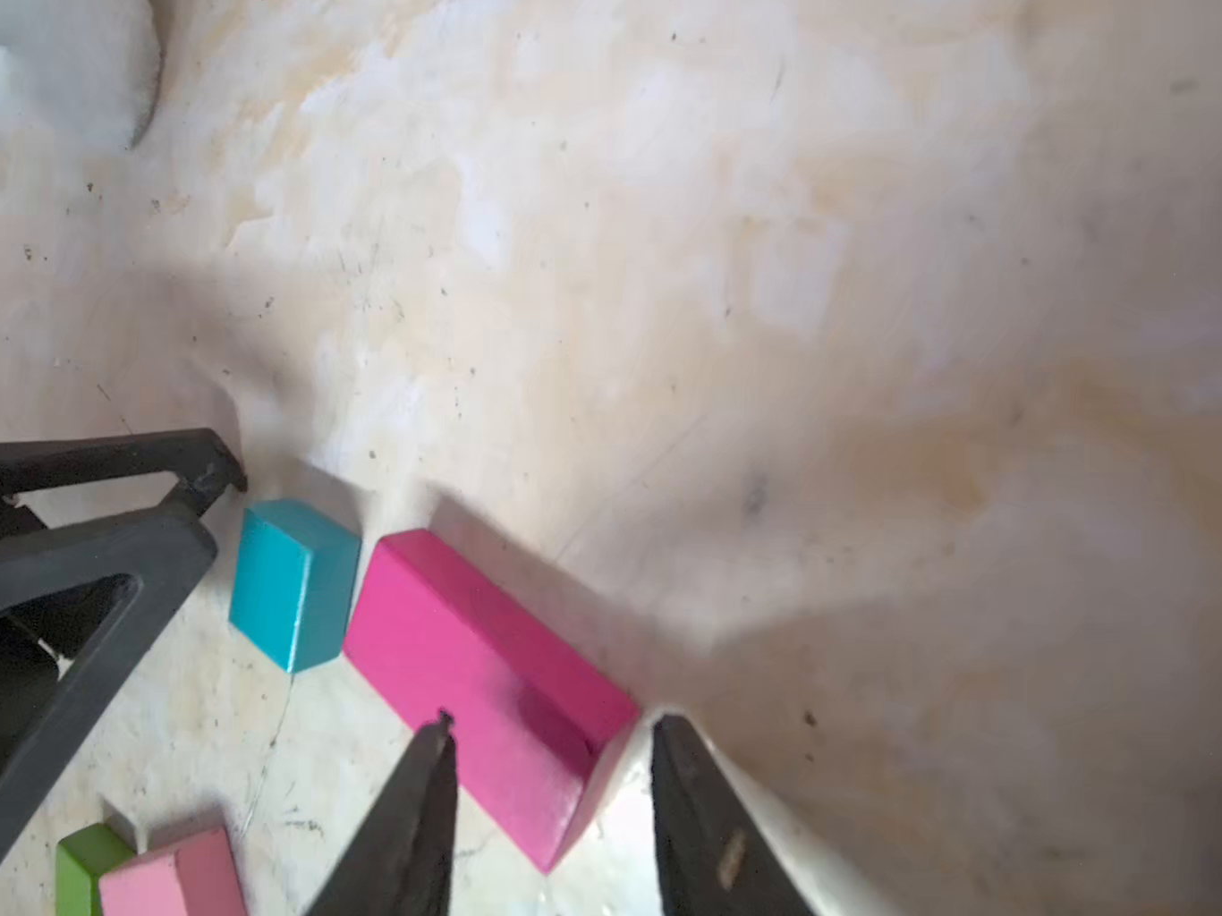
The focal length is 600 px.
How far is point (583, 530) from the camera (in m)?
0.12
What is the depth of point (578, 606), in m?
0.12
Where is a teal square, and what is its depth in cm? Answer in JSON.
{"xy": [299, 554], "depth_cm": 14.0}
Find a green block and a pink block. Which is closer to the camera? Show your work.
Green block: at (89, 852), depth: about 21.9 cm
Pink block: at (447, 647), depth: about 11.4 cm
Depths: 11.4 < 21.9
Answer: pink block
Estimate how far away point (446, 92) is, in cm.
13.4
